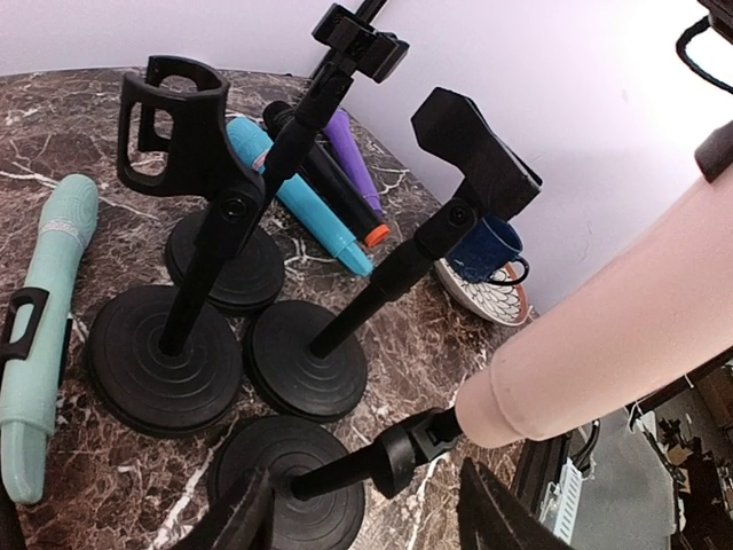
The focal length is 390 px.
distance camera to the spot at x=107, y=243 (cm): 27.1
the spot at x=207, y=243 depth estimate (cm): 15.9
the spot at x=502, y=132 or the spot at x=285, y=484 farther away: spot at x=502, y=132
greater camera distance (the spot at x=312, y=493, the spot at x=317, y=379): spot at x=317, y=379
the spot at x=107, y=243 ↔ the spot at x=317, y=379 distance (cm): 20.1
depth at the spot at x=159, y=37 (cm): 45.3
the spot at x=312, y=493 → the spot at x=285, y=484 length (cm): 2.4
